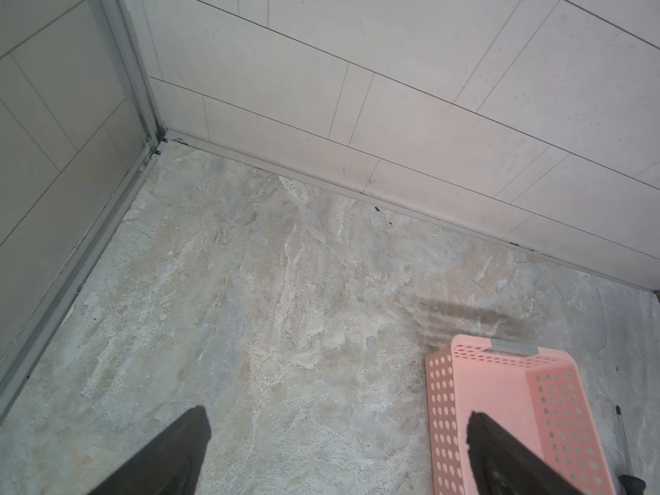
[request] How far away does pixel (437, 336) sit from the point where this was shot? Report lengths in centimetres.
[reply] approx. 43.8 centimetres
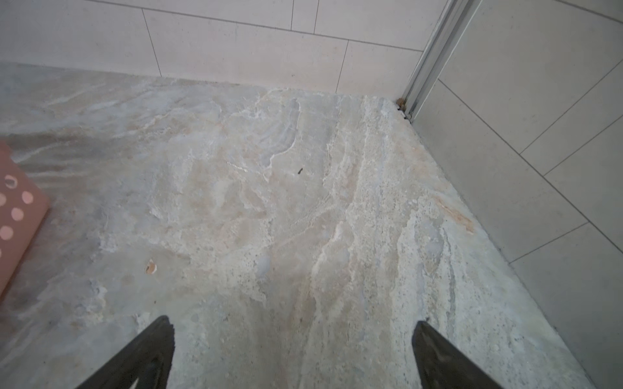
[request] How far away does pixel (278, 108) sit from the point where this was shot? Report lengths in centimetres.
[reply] approx. 33.6 centimetres
